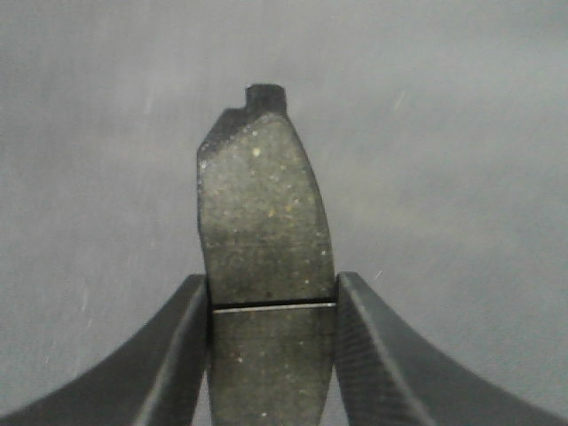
farther from camera: the surface at <449, 227> than the surface at <443, 96>? Return a boolean. false
farther from camera: the surface at <358, 67> than the surface at <537, 278>? Return a boolean. true
farther from camera: the surface at <290, 180> than the surface at <96, 361>? Return a boolean. false
How far into the scene is the surface at <442, 320>, counting from the camera? Maybe 340 mm.
